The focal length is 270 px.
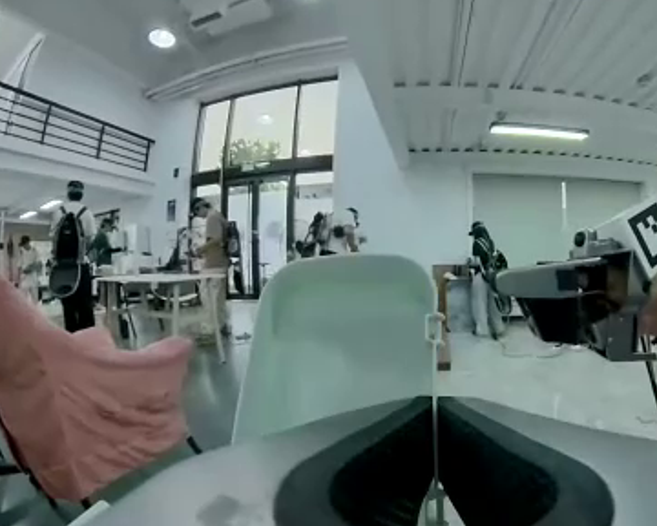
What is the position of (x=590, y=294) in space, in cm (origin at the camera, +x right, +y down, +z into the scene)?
(23.8, 3.2, 17.9)

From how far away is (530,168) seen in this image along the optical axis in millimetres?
3509

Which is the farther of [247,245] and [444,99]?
[247,245]

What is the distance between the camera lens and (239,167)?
5672 millimetres

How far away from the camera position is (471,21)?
55.23 inches

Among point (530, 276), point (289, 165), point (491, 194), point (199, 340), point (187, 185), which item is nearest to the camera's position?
point (530, 276)

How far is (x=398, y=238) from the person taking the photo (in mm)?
4255

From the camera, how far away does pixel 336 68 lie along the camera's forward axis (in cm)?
471.2

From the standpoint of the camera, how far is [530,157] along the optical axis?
3499 millimetres

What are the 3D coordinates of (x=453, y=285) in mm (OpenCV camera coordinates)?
(1812, 346, 3769)

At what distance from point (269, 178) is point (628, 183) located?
22.394ft

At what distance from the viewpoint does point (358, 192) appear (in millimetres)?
4473

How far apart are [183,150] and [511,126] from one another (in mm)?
6467

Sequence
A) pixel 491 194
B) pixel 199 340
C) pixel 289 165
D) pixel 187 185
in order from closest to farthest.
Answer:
pixel 199 340
pixel 491 194
pixel 289 165
pixel 187 185

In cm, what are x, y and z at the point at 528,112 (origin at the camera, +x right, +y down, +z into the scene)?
(203.1, -170.1, 222.9)

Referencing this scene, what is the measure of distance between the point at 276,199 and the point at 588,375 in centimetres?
544.2

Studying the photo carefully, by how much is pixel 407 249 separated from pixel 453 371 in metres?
2.241

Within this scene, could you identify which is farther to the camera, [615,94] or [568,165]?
[568,165]

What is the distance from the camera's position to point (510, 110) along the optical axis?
7.489 feet

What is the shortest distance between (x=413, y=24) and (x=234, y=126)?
16.488 feet

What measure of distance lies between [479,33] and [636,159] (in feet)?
13.800

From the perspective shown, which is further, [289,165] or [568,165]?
[289,165]

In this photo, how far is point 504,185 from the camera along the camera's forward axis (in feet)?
12.326
